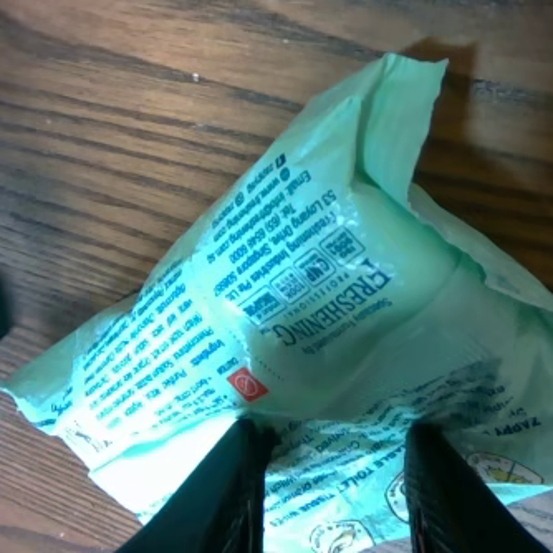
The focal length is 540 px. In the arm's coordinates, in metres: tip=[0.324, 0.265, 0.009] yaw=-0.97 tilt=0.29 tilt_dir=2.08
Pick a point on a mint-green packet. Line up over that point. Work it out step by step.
Mint-green packet: pixel (333, 315)
Spot straight below the gripper: (348, 449)
Gap right in the picture ≈ 0.001 m
Gap up in the picture ≈ 0.033 m
Picture right, in the arm's axes = (cos(yaw), sin(yaw)) = (cos(-0.97), sin(-0.97)) = (0.565, -0.825)
Picture up, in the arm's axes = (-sin(yaw), cos(yaw)) = (0.825, 0.565)
Move = gap right · picture right + gap up · picture up = 0.001 · (0.565, -0.825) + 0.033 · (0.825, 0.565) = (0.028, 0.018) m
Goal = tip + move = (0.324, 0.265) + (0.028, 0.018) = (0.352, 0.283) m
Length of the move = √(0.028² + 0.018²) = 0.033 m
Already lined up (within 0.02 m)? 0.033 ≥ 0.02, so no
